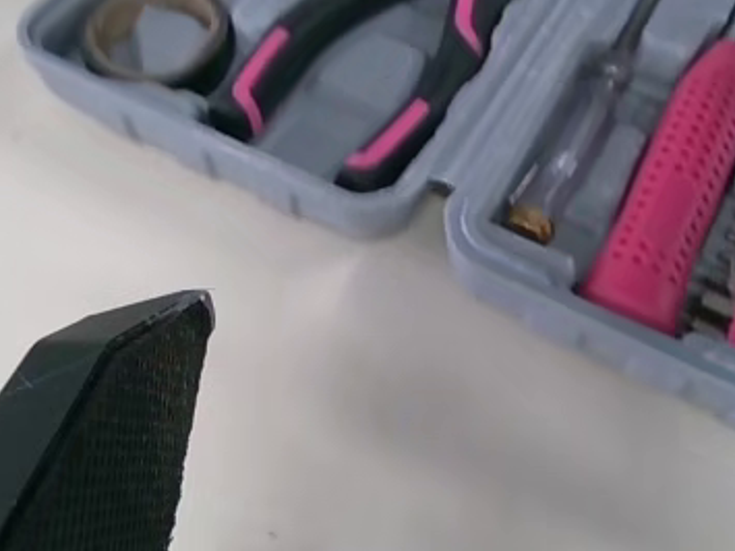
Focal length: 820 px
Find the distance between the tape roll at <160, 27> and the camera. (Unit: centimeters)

23.7 cm.

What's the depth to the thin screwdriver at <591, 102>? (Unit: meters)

Looks like 0.224 m.

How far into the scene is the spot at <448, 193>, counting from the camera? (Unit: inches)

Roughly 8.1 in.

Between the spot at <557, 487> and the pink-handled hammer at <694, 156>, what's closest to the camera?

That's the spot at <557, 487>.

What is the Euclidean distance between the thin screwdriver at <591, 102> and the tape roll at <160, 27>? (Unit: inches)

My estimate is 4.9 in.

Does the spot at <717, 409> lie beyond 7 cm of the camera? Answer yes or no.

yes

